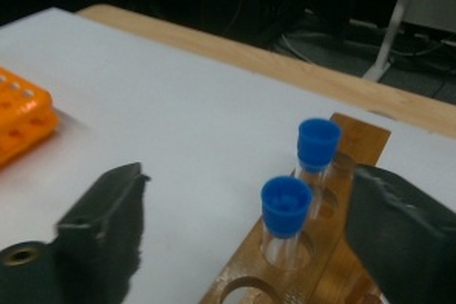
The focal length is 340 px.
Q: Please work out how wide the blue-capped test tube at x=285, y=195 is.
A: Approximately 13 mm.
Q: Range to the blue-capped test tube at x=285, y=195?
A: Estimated at 114 mm.
